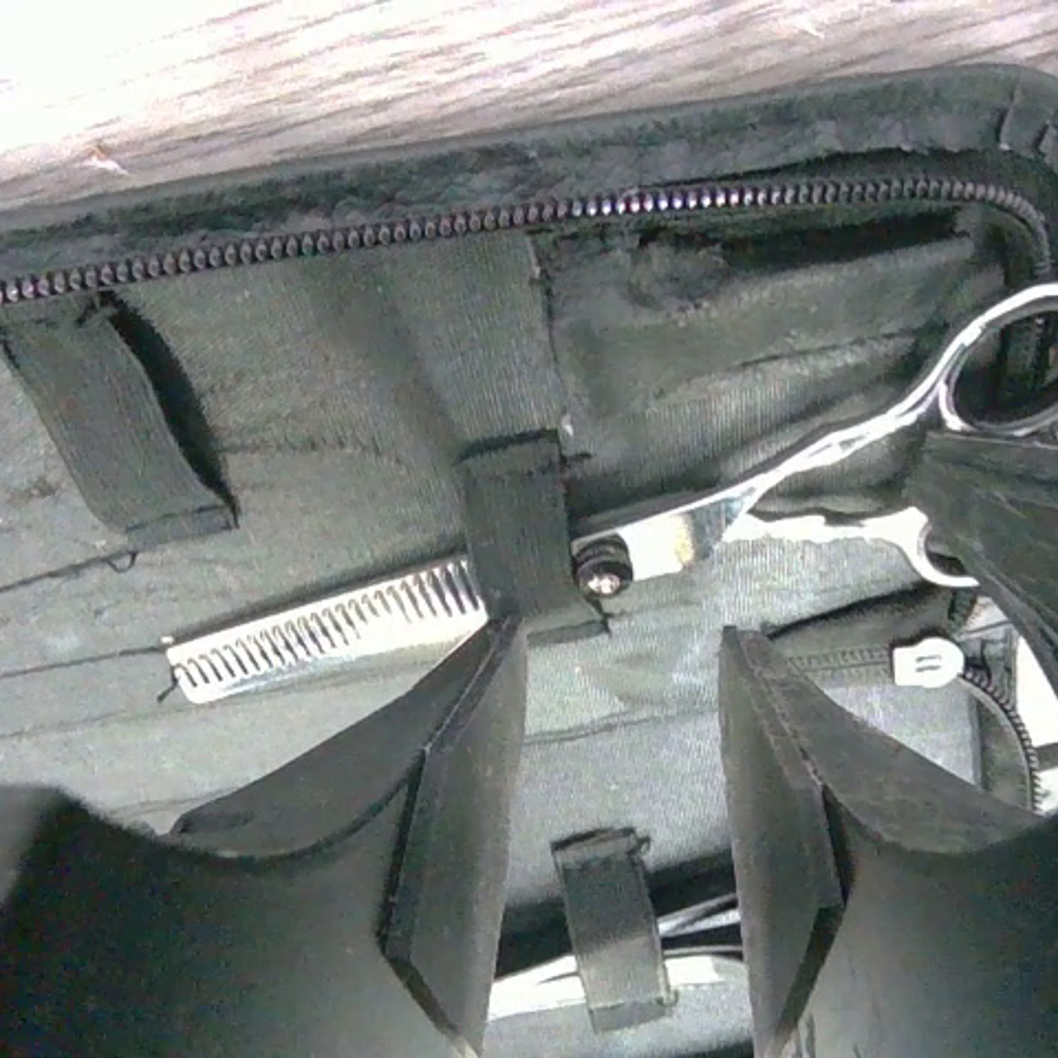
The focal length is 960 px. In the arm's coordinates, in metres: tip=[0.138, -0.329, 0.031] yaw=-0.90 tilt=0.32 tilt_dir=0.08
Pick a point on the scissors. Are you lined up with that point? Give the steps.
Scissors: pixel (644, 549)
Spot straight below the gripper: (605, 615)
Gap right in the picture ≈ 0.006 m
Gap up in the picture ≈ 0.013 m
Picture right, in the arm's axes = (cos(yaw), sin(yaw)) = (cos(-0.90), sin(-0.90)) = (0.622, -0.783)
Picture up, in the arm's axes = (-sin(yaw), cos(yaw)) = (0.783, 0.622)
Move = gap right × picture right + gap up × picture up = 0.006 × (0.622, -0.783) + 0.013 × (0.783, 0.622) = (0.014, 0.003) m
Goal = tip + move = (0.138, -0.329) + (0.014, 0.003) = (0.152, -0.326) m
Distance to move = √(0.014² + 0.003²) = 0.014 m
Lined up (within 0.02 m)? 0.014 < 0.02, so yes
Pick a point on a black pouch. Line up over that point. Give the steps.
Black pouch: pixel (100, 419)
Spot straight below the gripper: (605, 615)
Gap right in the picture ≈ -0.066 m
Gap up in the picture ≈ 0.041 m
Picture right, in the arm's axes = (cos(yaw), sin(yaw)) = (cos(-0.90), sin(-0.90)) = (0.622, -0.783)
Picture up, in the arm's axes = (-sin(yaw), cos(yaw)) = (0.783, 0.622)
Move = gap right × picture right + gap up × picture up = -0.066 × (0.622, -0.783) + 0.041 × (0.783, 0.622) = (-0.009, 0.077) m
Goal = tip + move = (0.138, -0.329) + (-0.009, 0.077) = (0.129, -0.252) m
Distance to move = √((-0.009)² + 0.077²) = 0.078 m
Lined up before the move (within 0.02 m)? 0.078 ≥ 0.02, so no
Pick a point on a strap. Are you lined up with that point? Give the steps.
Strap: pixel (598, 858)
Spot straight below the gripper: (605, 615)
Gap right in the picture ≈ -0.002 m
Gap up in the picture ≈ -0.066 m
Picture right, in the arm's axes = (cos(yaw), sin(yaw)) = (cos(-0.90), sin(-0.90)) = (0.622, -0.783)
Picture up, in the arm's axes = (-sin(yaw), cos(yaw)) = (0.783, 0.622)
Move = gap right × picture right + gap up × picture up = -0.002 × (0.622, -0.783) + (-0.066) × (0.783, 0.622) = (-0.053, -0.039) m
Goal = tip + move = (0.138, -0.329) + (-0.053, -0.039) = (0.085, -0.368) m
Distance to move = √((-0.053)² + (-0.039)²) = 0.066 m
Lined up (within 0.02 m)? 0.066 ≥ 0.02, so no
